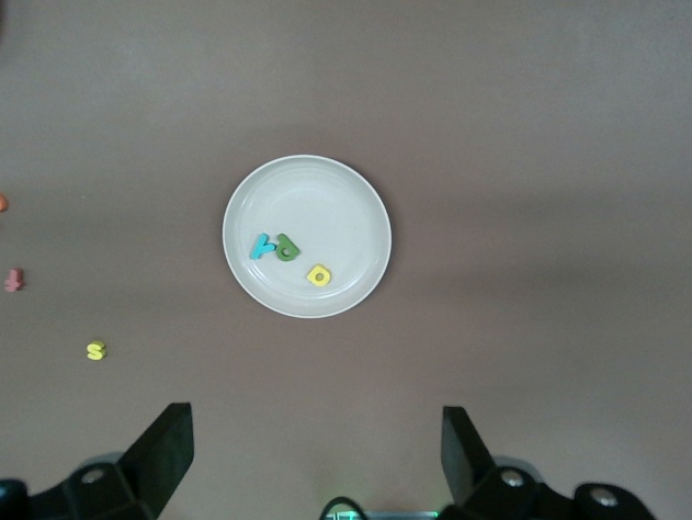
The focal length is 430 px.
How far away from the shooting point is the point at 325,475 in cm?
63.7

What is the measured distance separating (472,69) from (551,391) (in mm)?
426

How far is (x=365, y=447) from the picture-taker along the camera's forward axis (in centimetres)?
61.6

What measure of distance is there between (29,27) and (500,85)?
51.7cm

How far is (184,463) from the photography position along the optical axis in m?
0.144

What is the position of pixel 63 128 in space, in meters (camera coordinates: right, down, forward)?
(-0.331, -0.153, 0.494)

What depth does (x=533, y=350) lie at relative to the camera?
0.553m

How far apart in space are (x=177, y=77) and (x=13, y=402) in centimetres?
52.9

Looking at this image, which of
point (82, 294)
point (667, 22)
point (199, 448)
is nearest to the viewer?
point (667, 22)

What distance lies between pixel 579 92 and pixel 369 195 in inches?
10.03

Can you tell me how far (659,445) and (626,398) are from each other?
9.6cm

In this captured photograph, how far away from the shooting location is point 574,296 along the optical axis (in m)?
0.528

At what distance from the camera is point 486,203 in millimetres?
499

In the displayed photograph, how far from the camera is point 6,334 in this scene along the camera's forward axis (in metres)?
0.584

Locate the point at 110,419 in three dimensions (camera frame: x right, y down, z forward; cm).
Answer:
(-34.7, 23.5, 62.3)

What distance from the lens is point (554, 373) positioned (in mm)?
563

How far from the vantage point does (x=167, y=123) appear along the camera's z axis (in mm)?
487

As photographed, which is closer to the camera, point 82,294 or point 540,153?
point 540,153

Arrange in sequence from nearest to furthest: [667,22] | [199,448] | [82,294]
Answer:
[667,22] < [82,294] < [199,448]

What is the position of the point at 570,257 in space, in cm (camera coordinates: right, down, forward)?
(27.4, -0.3, 51.3)

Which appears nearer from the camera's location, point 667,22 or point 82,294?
point 667,22

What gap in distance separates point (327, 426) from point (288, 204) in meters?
0.324

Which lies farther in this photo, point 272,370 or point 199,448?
point 199,448
